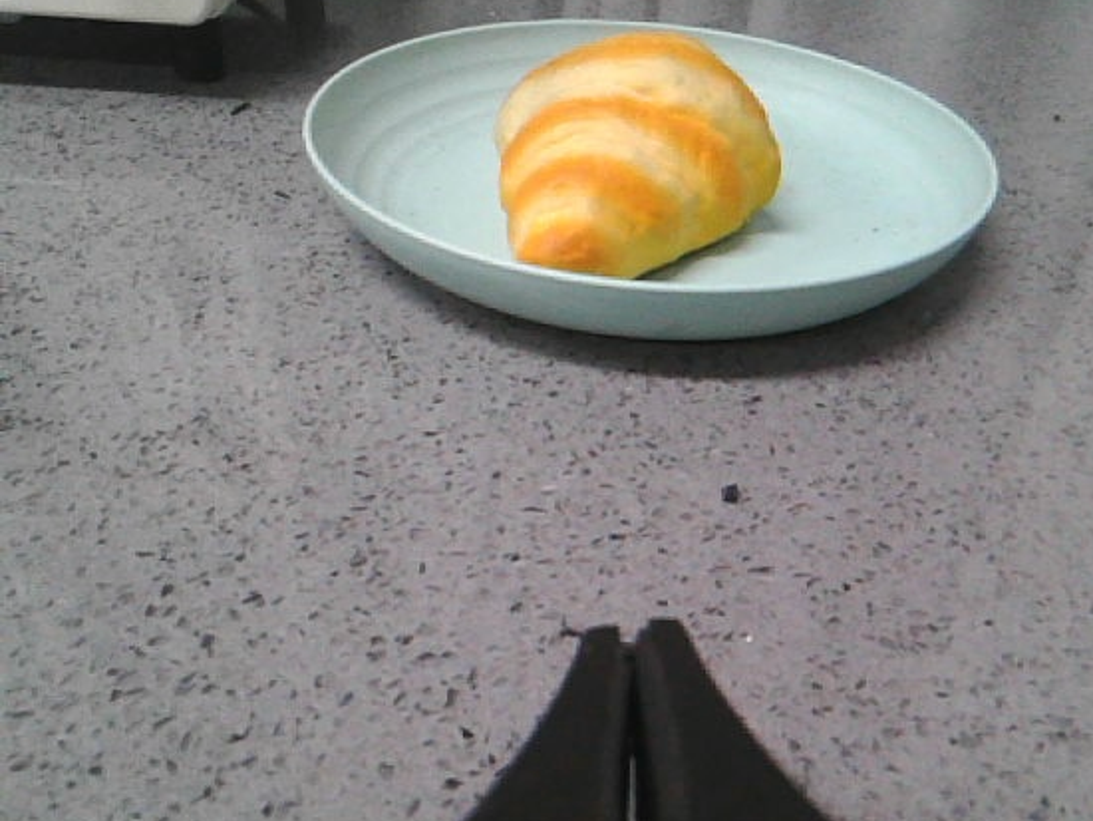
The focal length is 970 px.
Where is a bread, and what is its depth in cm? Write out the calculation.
Position in the image: (638, 148)
Edges: (501, 200), (760, 105)
Apparent size = sqrt((760 - 501)**2 + (200 - 105)**2) = 276 px
Actual size ~ 7.7 cm
Depth = focal length * actual size / apparent size = 970 * 7.7 / 276 = 27.1 cm
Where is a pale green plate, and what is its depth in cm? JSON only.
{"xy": [889, 181], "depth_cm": 31.8}
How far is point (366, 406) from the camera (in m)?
0.217
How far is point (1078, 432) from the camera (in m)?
0.230
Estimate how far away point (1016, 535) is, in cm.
20.0
